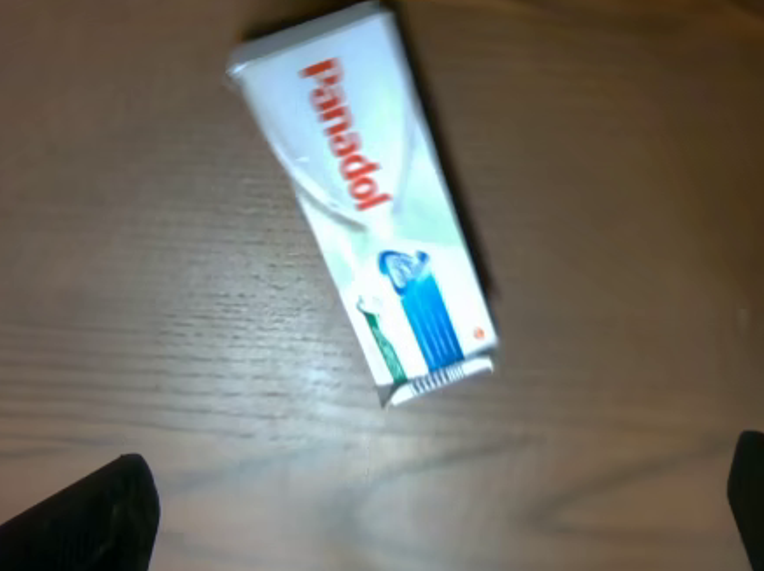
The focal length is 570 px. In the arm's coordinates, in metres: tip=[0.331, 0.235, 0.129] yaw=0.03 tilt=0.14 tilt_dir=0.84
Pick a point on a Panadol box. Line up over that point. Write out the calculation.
Panadol box: pixel (366, 210)
Going straight down, the gripper lands at: (401, 284)
Gap right in the picture ≈ -0.011 m
Gap up in the picture ≈ 0.026 m
Picture right, in the arm's axes = (cos(yaw), sin(yaw)) = (cos(0.03), sin(0.03)) = (1.000, 0.030)
Picture up, in the arm's axes = (-sin(yaw), cos(yaw)) = (-0.030, 1.000)
Move = gap right · picture right + gap up · picture up = -0.011 · (1.000, 0.030) + 0.026 · (-0.030, 1.000) = (-0.012, 0.026) m
Target = tip + move = (0.331, 0.235) + (-0.012, 0.026) = (0.319, 0.261) m
Distance to move = √((-0.012)² + 0.026²) = 0.029 m
Lined up to begin with (within 0.02 m)? 0.029 ≥ 0.02, so no
